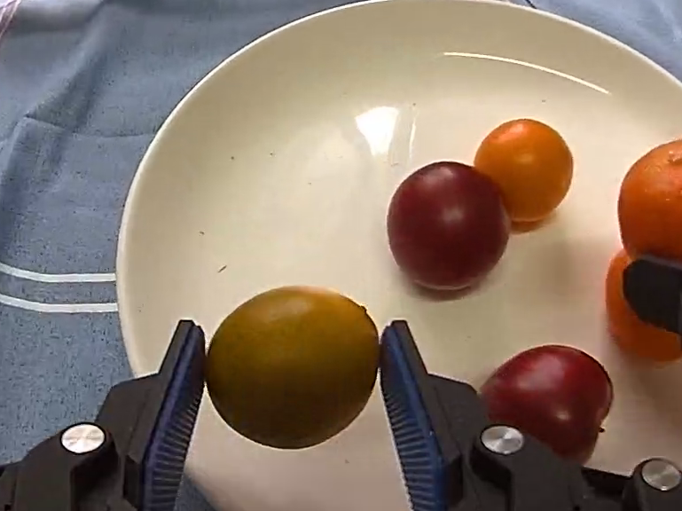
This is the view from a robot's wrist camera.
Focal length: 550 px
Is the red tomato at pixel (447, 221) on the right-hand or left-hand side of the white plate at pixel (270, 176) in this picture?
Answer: right
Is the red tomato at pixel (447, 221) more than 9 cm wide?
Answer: No.
